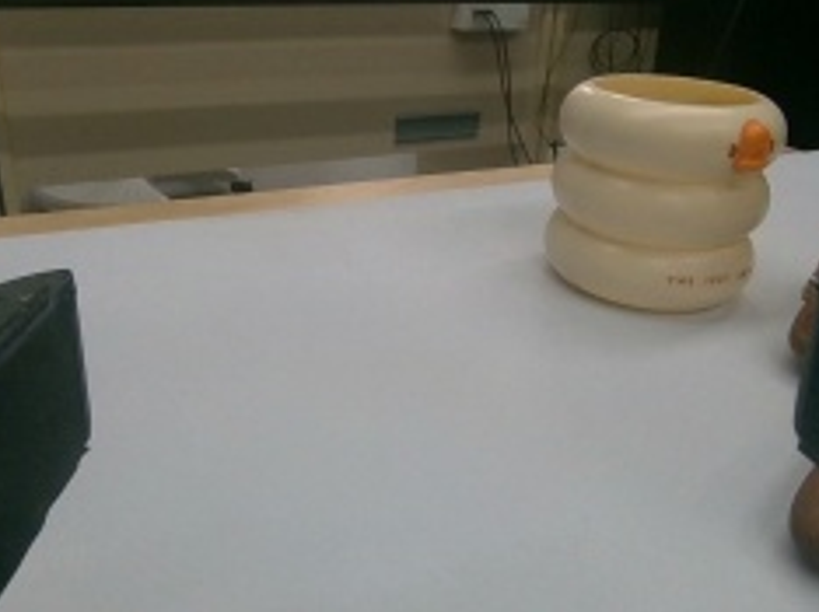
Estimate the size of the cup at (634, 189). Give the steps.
Physical size: about 9.7 cm
Edges: (556, 180), (767, 206)
Size in pixels = sqrt((767 - 556)^2 + (206 - 180)^2) = 213 px
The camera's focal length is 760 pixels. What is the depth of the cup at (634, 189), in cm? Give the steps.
Distance from the camera = focal length * physical size / size in pixels = 760 * 9.7 / 213 = 34.6 cm
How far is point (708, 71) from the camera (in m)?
1.386
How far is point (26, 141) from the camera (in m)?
1.385
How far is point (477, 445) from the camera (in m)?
0.266
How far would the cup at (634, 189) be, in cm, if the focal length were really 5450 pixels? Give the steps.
Distance from the camera = focal length * physical size / size in pixels = 5450 * 9.7 / 213 = 248.2 cm
